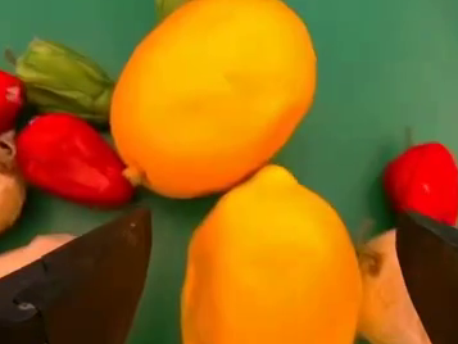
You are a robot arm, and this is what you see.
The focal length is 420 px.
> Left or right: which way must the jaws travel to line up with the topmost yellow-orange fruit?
Left
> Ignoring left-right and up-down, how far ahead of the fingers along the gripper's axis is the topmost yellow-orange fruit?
Around 0.014 m
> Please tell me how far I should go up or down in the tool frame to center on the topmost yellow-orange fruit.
0.033 m up
